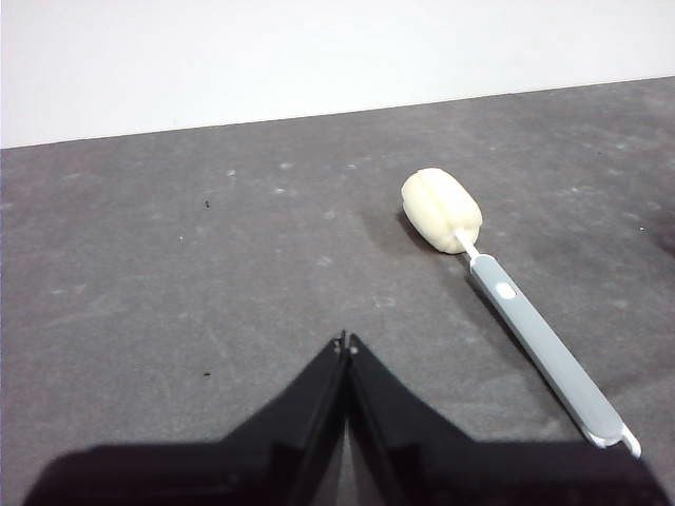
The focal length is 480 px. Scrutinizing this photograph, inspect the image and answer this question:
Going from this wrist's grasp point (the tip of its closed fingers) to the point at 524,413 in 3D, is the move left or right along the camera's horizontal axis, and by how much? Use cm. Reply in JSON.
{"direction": "right", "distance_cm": 9.6}

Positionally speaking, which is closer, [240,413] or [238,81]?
[240,413]

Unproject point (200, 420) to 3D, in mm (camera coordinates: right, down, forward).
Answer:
(-79, 92, 264)

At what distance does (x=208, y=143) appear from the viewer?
665mm

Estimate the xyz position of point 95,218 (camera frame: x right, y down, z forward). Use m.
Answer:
(-0.250, -0.035, 0.482)

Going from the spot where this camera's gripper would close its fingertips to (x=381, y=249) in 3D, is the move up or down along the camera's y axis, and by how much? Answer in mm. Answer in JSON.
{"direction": "up", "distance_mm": 31}

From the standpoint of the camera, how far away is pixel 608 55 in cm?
83.1

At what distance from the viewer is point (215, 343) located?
318mm

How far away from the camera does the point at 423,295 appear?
0.353 m

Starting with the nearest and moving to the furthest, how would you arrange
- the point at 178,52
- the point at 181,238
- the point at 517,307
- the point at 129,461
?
the point at 129,461, the point at 517,307, the point at 181,238, the point at 178,52

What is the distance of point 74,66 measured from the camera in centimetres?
63.4

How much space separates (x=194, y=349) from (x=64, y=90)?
517 millimetres

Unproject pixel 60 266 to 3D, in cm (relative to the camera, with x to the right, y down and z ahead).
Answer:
(-24.1, 1.1, 40.7)

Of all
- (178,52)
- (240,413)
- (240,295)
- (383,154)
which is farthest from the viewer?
(178,52)

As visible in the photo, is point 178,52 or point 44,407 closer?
point 44,407

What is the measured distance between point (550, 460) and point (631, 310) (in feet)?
1.070

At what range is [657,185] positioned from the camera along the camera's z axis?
1.656 feet

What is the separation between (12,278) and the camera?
0.394 m

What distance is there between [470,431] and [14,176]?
0.606 meters

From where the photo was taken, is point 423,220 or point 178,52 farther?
point 178,52

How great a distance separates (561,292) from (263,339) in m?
0.217

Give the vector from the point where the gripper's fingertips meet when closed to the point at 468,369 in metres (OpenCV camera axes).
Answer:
(0.074, 0.043, 0.155)

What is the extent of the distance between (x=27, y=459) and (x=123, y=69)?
0.554 m

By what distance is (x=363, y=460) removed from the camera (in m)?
0.097

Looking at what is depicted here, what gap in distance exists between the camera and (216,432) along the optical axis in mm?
257

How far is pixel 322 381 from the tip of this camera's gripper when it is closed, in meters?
0.032

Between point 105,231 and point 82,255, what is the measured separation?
1.73 inches
